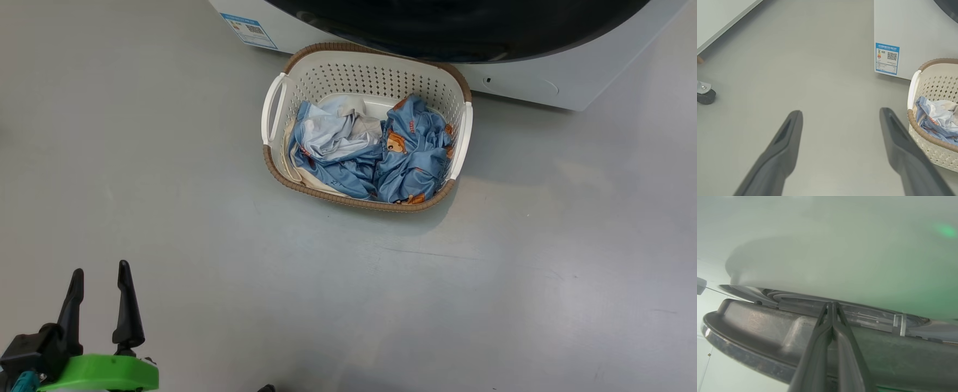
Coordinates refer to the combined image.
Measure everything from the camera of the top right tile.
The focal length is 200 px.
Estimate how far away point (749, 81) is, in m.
0.719
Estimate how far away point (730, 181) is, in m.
0.496
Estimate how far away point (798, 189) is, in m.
0.463
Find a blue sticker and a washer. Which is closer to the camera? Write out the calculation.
Blue sticker: pixel (888, 58), depth ~ 56.8 cm
Washer: pixel (914, 9), depth ~ 43.1 cm
Comparison: 43.1 < 56.8
Closer to the camera: washer
